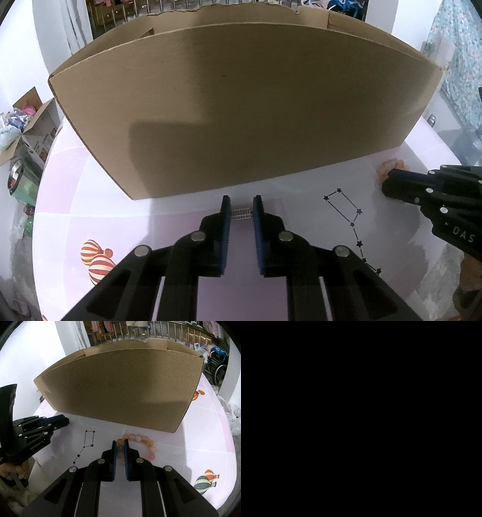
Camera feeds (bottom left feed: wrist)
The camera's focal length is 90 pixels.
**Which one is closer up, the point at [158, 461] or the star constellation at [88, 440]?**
the point at [158, 461]

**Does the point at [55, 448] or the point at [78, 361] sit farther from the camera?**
the point at [55, 448]

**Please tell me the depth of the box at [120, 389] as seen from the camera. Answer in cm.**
9.3 cm

